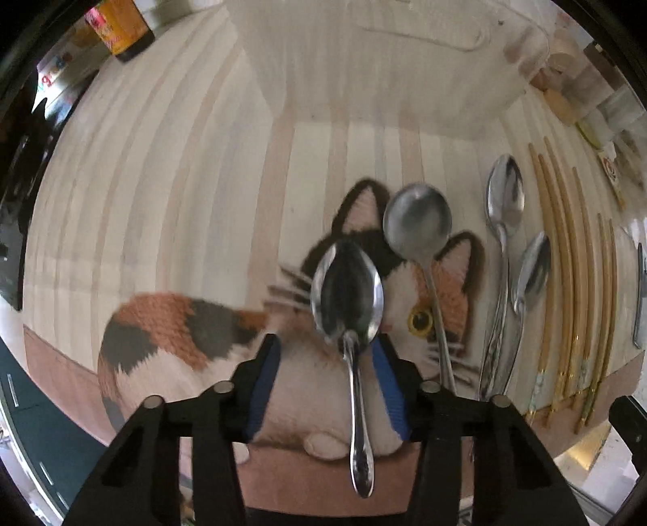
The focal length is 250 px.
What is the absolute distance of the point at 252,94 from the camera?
118mm

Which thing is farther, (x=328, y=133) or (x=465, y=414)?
(x=328, y=133)

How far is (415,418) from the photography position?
0.06 meters

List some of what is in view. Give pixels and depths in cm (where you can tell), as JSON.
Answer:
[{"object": "striped cream cloth", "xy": [162, 182], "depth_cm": 11.6}, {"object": "clear plastic organizer tray", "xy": [384, 73]}]

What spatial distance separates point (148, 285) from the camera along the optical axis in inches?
4.40

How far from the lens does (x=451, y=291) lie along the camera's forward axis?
4.24 inches

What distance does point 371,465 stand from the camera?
0.10 m

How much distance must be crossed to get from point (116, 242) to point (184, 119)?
9.1cm

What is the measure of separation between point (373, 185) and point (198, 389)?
13.7 centimetres

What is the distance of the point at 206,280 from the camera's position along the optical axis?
11.1 cm

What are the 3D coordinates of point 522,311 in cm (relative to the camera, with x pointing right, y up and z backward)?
(11.1, -2.0, -10.6)

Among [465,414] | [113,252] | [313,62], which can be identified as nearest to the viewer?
[465,414]

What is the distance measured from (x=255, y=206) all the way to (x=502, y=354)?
151mm

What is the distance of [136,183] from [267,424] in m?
0.16

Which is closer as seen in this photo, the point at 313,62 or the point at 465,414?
the point at 465,414

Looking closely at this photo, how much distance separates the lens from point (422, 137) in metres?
0.11

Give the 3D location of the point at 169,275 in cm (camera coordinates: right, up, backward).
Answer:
(-8.2, 0.0, -11.2)

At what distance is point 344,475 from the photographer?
0.337ft
